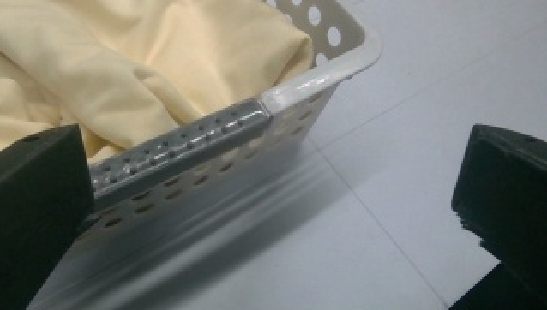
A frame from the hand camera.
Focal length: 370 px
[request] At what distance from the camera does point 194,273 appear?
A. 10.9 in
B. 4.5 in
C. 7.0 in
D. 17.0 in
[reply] C. 7.0 in
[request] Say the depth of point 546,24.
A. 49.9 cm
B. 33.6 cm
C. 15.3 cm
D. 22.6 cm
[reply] B. 33.6 cm
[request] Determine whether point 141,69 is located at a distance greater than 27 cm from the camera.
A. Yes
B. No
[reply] B. No
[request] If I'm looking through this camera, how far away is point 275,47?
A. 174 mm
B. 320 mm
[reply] A. 174 mm
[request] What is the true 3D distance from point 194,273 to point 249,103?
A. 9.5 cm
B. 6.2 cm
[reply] A. 9.5 cm
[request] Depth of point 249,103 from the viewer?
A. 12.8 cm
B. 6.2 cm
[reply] A. 12.8 cm
